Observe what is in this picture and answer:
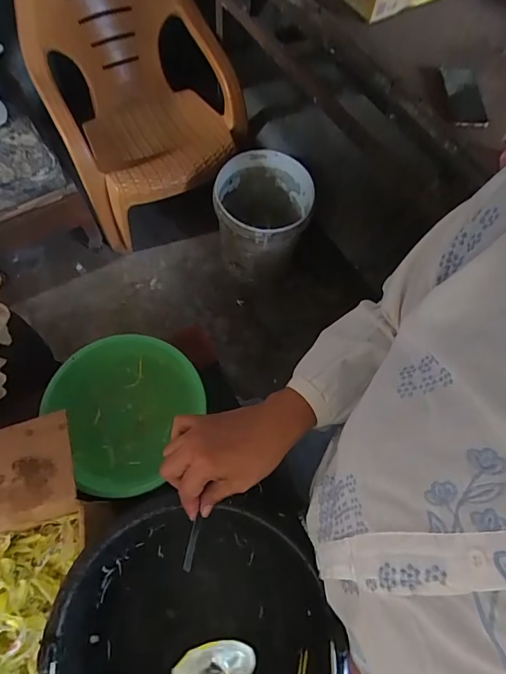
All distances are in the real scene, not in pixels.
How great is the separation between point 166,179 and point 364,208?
2.013 feet

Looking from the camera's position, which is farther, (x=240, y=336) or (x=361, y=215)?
(x=240, y=336)

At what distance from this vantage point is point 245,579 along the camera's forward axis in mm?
480

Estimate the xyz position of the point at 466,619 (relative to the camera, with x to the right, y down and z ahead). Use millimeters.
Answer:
(110, 145, 216)

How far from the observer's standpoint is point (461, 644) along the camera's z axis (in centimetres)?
21.4

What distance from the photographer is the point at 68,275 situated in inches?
62.13

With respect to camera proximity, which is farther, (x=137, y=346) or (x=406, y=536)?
(x=137, y=346)

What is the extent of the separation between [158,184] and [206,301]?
43.1 cm

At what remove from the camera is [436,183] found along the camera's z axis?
0.942 meters

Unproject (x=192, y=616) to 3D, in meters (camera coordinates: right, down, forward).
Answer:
(-0.068, 0.311, 0.466)

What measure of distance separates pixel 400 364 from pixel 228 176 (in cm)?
119.5

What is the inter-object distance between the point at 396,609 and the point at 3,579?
49.9 cm

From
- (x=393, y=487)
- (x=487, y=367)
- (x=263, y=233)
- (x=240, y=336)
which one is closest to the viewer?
(x=487, y=367)

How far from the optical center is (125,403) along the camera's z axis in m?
0.661

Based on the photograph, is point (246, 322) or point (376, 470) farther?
point (246, 322)

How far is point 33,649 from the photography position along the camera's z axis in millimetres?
512

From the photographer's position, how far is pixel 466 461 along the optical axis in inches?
9.14

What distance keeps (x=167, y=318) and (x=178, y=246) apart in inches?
11.47

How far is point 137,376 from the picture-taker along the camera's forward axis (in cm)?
67.9

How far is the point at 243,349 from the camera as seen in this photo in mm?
1460

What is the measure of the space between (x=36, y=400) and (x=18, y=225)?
784mm

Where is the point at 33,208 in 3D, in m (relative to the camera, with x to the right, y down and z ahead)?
(-0.659, -0.384, 1.258)

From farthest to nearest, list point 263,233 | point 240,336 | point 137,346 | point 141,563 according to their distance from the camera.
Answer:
point 240,336, point 263,233, point 137,346, point 141,563
